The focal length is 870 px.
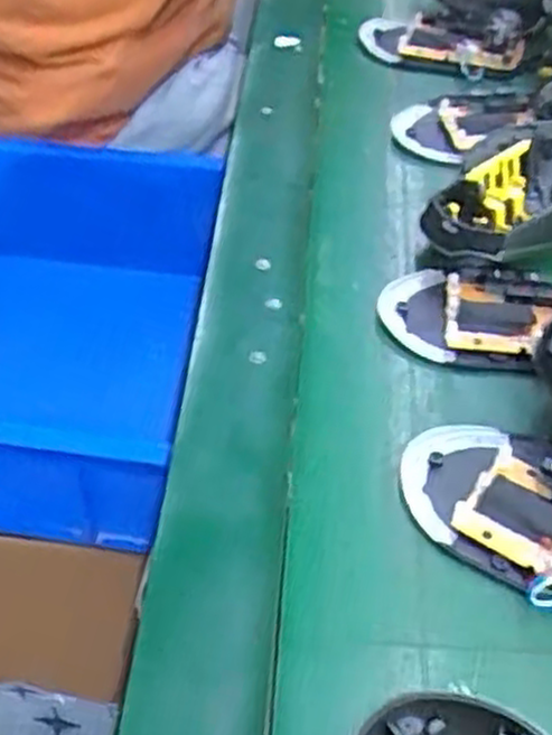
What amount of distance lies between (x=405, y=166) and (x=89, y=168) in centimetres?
48.8

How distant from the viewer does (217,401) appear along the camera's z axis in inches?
15.43

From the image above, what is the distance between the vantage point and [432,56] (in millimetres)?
594

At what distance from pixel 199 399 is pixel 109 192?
580mm

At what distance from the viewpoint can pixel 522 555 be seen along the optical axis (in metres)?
0.328

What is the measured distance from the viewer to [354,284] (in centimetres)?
43.7

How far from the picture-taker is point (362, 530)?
0.345 m

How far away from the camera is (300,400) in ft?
1.290

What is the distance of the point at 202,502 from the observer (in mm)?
351

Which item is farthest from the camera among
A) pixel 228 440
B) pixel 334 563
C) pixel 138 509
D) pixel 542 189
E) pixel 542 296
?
pixel 138 509

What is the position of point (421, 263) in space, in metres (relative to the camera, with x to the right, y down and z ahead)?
(0.073, -0.052, 0.447)

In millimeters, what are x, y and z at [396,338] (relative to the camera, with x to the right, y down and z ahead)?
(58, -13, 419)

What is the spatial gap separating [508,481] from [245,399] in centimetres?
12.0

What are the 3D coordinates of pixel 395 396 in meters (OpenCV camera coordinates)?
(0.054, 0.013, 0.391)

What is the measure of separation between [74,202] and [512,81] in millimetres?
518

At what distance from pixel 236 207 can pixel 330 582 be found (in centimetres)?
24.5

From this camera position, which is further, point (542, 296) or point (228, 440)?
point (542, 296)

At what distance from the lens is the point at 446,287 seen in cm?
43.1

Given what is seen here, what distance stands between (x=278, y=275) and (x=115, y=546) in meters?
0.368

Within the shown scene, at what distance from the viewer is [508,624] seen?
31.3 centimetres

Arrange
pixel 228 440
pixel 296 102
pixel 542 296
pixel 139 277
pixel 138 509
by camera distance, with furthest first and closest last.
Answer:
pixel 139 277, pixel 138 509, pixel 296 102, pixel 542 296, pixel 228 440

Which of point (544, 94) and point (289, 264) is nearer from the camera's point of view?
point (289, 264)

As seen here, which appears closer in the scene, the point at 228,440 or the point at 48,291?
the point at 228,440
